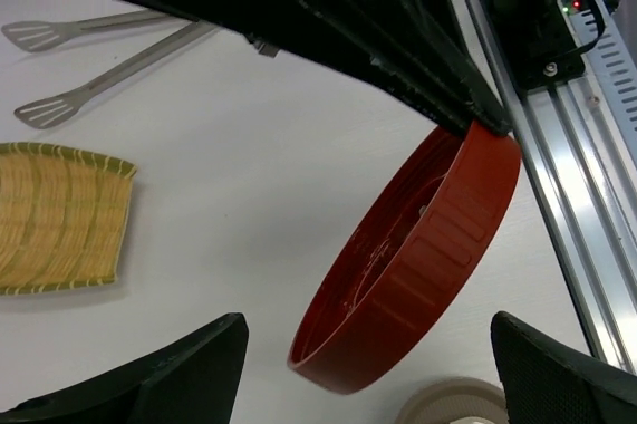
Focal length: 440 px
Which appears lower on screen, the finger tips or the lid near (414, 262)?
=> the finger tips
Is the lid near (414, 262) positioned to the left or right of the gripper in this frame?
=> right
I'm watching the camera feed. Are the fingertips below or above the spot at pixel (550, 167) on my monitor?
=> below
